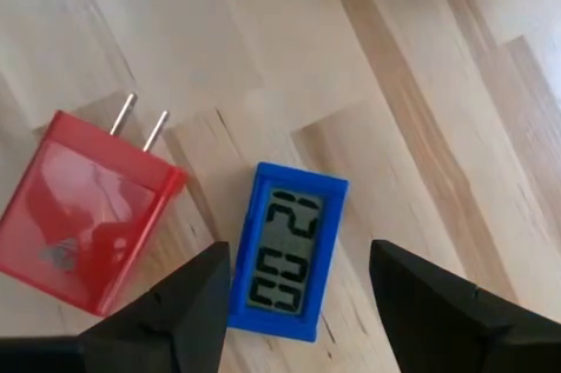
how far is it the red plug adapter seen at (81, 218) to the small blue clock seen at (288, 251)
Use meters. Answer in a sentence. The red plug adapter and the small blue clock sit about 0.067 m from each other.
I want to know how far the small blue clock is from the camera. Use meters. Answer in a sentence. The distance from the camera to the small blue clock is 0.134 m.
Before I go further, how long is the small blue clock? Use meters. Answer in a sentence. Along its longest axis, the small blue clock measures 0.058 m.
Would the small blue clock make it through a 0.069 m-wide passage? yes
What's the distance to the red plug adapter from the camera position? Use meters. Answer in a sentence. The red plug adapter appears at a camera distance of 0.115 m.
